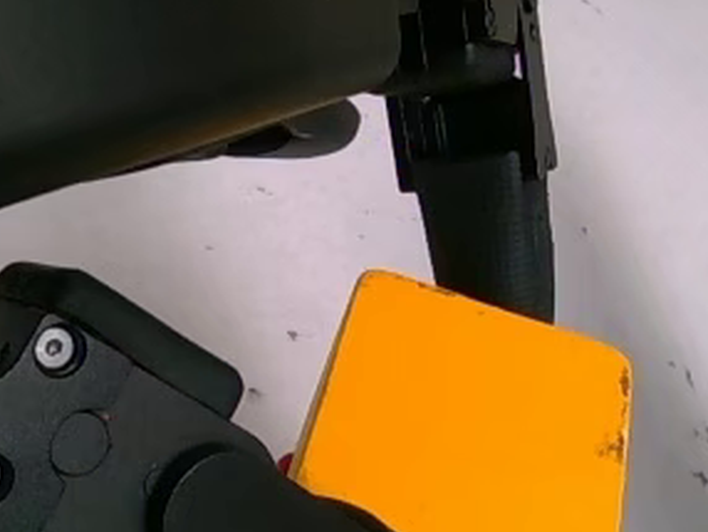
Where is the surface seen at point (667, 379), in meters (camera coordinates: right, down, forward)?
(0.102, 0.037, 0.320)

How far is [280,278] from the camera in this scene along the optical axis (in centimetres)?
27.7

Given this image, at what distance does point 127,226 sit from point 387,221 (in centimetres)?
8.5

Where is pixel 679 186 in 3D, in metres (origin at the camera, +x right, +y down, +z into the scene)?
(0.128, -0.031, 0.390)

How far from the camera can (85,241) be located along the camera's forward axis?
255 millimetres

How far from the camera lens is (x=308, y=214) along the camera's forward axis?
0.297m

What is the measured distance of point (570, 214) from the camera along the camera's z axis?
0.350 meters

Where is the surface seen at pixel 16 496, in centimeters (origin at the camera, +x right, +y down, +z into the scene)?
(-2.9, 2.0, 8.2)

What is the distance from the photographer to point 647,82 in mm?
425

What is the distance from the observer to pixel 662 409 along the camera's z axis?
0.310 m

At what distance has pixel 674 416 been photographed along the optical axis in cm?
31.1

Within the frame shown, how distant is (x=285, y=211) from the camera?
0.963 ft

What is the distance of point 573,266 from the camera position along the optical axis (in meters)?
0.334
